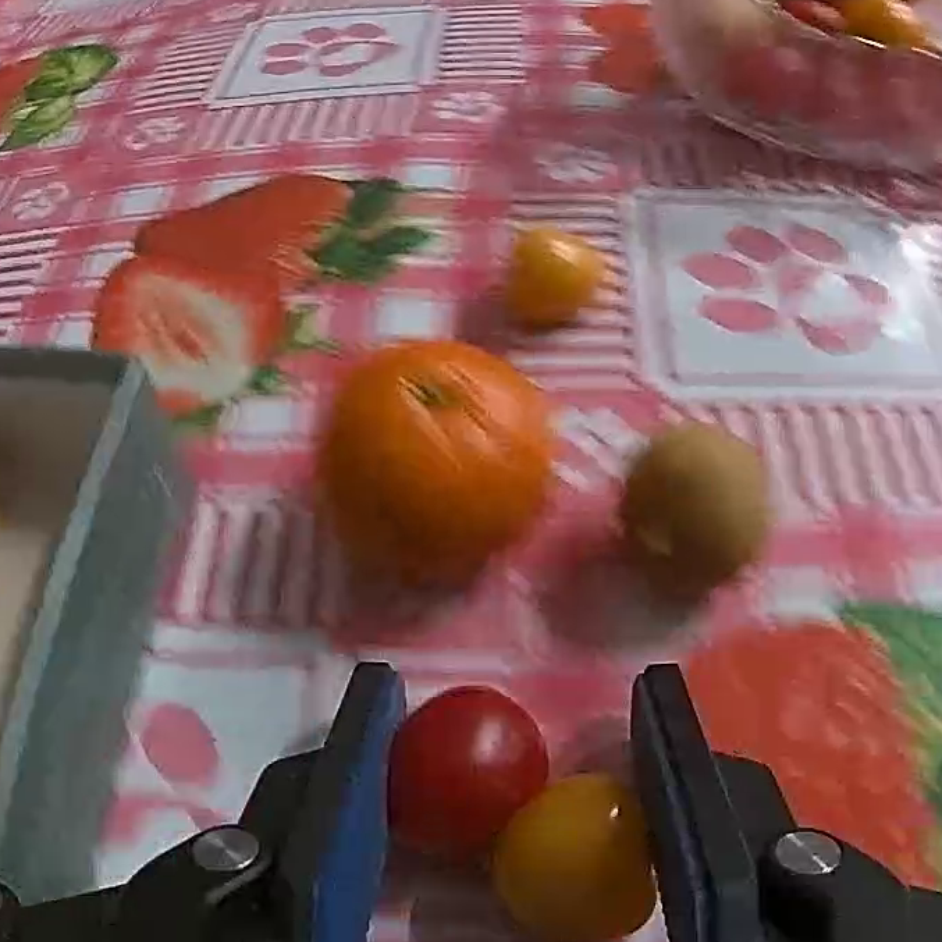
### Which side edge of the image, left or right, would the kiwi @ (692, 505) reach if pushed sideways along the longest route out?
left

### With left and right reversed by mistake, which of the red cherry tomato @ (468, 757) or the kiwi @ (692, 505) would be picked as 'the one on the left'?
the kiwi

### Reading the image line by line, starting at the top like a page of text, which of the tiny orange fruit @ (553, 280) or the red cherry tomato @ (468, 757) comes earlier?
the tiny orange fruit

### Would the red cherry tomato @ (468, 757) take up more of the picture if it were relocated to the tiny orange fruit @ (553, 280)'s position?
no

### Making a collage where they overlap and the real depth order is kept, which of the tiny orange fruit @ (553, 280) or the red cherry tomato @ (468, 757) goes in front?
the red cherry tomato

